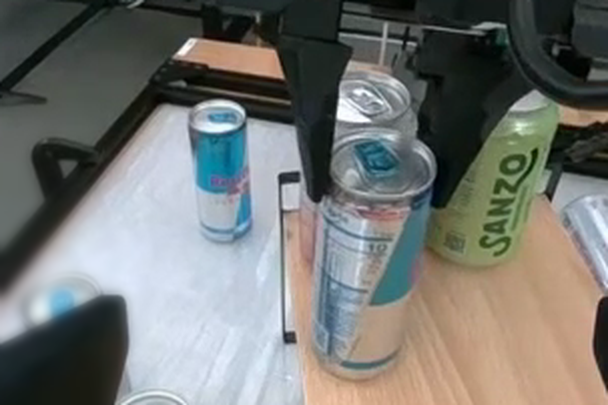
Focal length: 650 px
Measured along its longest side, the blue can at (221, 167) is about 14 centimetres.
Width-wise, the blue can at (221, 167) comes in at 5 centimetres.
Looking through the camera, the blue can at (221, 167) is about 59 centimetres away.
